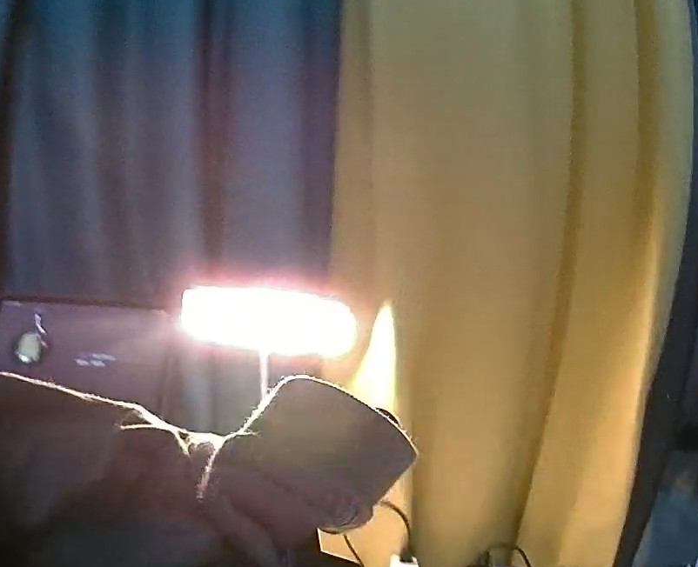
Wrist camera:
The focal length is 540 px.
| camera proximity point column 526, row 3 vs point column 162, row 284 | Point column 526, row 3. |
| lens-to-point column 305, row 120 distance | 51.5 centimetres. |
| larger camera distance point column 90, row 319 or point column 359, row 144 | Point column 90, row 319. |
| point column 557, row 36 camera distance | 44.2 centimetres. |
| d(point column 526, row 3, point column 557, row 36) | 4.1 centimetres. |
| point column 490, row 75 camera depth | 45.2 centimetres. |
